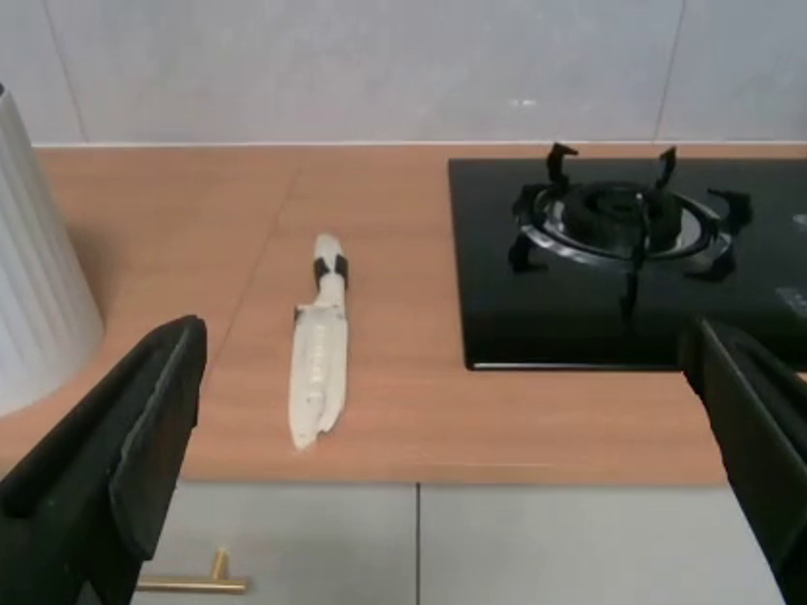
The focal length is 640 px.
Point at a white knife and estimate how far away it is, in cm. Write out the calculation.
Location: (318, 358)
Endpoints: (295, 340), (347, 344)
Apparent size = √((347 − 295)² + (344 − 340)²) = 52 px
Physical size ≈ 3.9 cm
Distance from the camera = focal length × physical size ÷ apparent size = 640 × 3.9 ÷ 52 = 48.0 cm
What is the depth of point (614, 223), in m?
0.59
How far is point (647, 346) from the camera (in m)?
0.48
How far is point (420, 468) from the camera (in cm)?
39.7
